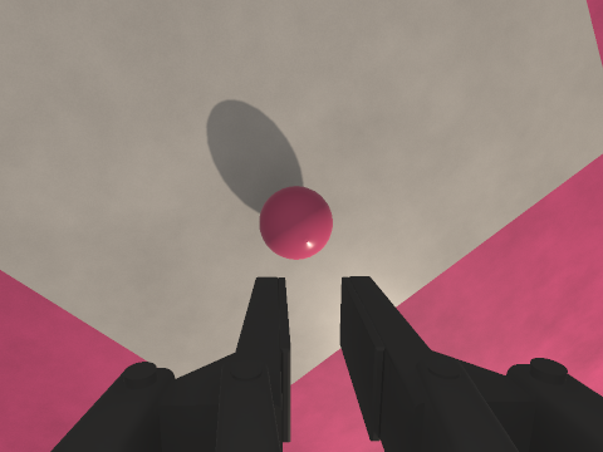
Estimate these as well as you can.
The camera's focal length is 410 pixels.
- the ball @ (295, 222) distance to camera: 21.6 cm
- the point at (124, 343) depth from viewpoint: 26.8 cm
- distance the point at (303, 382) to the point at (124, 343): 14.6 cm
- the point at (509, 350) observed depth: 39.2 cm
